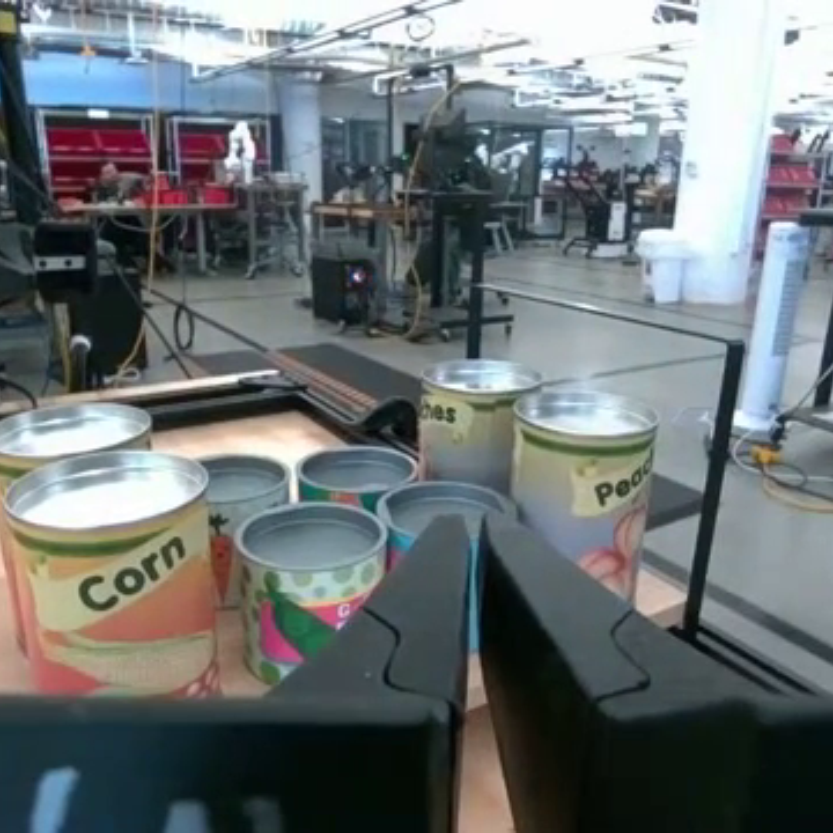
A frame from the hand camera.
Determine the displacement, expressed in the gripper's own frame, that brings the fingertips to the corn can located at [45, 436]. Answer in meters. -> Left by 0.164 meters / down by 0.063 meters / forward by 0.201 meters.
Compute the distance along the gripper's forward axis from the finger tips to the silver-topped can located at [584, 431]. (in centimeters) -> Approximately 22.2 centimeters.
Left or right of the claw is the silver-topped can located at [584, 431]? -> Right.
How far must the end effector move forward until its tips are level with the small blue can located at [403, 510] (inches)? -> Approximately 8.9 inches.
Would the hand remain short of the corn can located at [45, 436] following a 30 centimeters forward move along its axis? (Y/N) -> N.
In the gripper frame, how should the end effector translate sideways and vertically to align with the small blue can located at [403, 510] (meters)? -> Left by 0.011 meters / down by 0.111 meters.
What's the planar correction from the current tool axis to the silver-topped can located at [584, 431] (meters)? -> Right by 0.071 meters / down by 0.069 meters.
